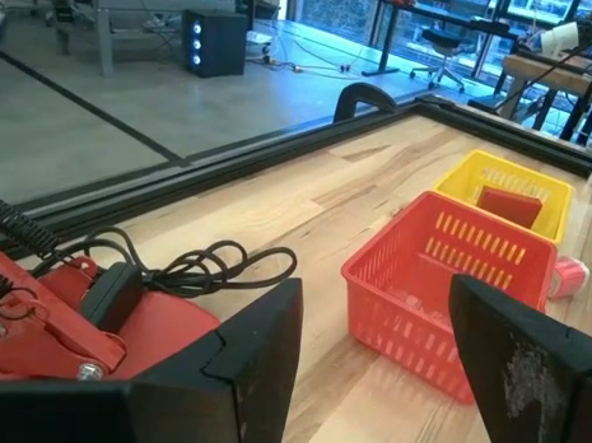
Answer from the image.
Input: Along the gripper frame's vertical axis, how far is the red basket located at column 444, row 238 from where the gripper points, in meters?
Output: Down by 0.084 m
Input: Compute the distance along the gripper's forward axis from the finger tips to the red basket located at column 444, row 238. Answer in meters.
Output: About 0.234 m
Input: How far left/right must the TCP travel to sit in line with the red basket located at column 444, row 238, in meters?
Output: Right by 0.077 m
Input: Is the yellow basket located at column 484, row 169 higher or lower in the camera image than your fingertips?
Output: Higher
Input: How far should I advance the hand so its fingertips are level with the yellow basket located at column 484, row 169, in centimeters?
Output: About 36.9 cm
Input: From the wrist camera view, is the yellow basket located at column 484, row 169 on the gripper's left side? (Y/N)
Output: N
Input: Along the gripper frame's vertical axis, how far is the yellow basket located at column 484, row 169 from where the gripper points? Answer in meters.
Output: Down by 0.054 m
